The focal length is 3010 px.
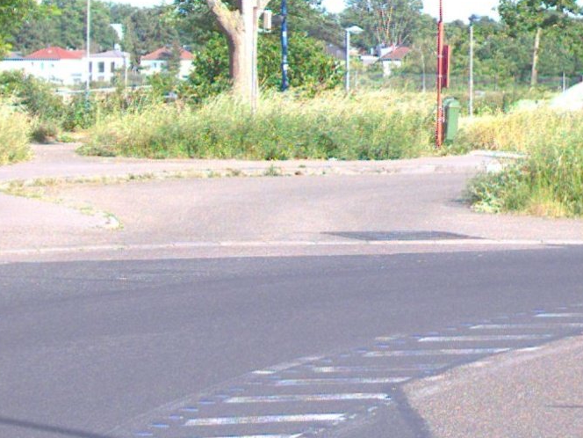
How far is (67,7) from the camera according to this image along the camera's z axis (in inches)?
1304

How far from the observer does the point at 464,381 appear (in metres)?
15.4

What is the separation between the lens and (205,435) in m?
13.1

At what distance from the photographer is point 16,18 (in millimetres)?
32732

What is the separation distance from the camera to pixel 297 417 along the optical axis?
45.3ft

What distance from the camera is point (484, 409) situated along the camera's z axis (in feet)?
46.9

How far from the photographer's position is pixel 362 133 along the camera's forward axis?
170 feet

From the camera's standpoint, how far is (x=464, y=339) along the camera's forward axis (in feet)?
58.3

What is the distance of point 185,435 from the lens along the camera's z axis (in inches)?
516

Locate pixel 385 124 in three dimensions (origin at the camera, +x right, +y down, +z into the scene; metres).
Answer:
(1.66, -1.64, 52.75)
